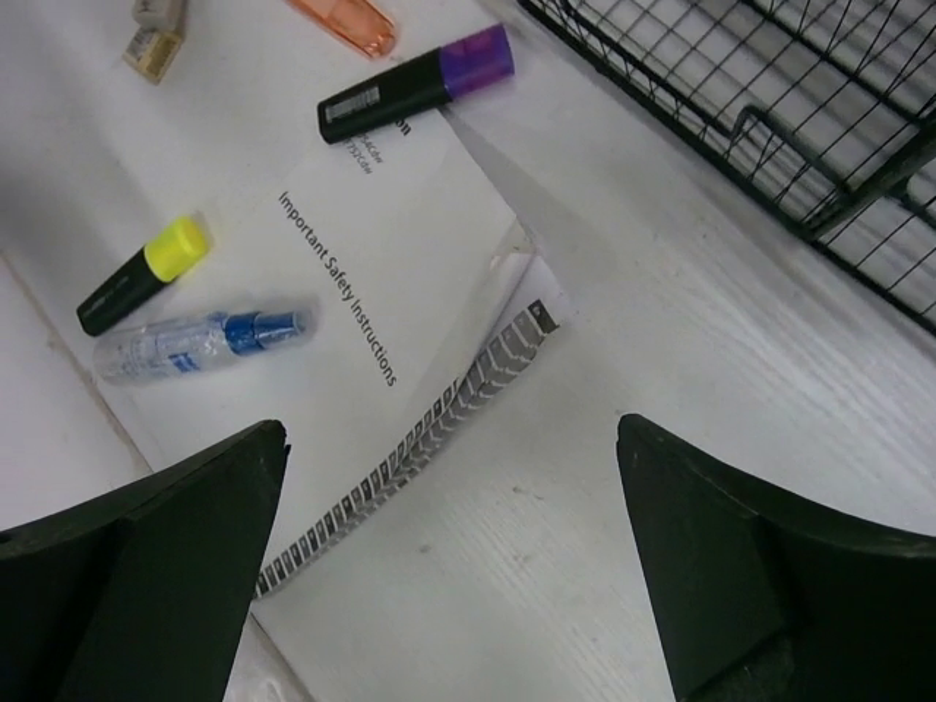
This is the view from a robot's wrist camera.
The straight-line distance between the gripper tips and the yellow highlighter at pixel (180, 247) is 26 cm.
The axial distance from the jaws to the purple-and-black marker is 19 cm.
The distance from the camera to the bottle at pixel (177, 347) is 31 cm.
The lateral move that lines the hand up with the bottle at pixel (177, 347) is 15 cm to the left.
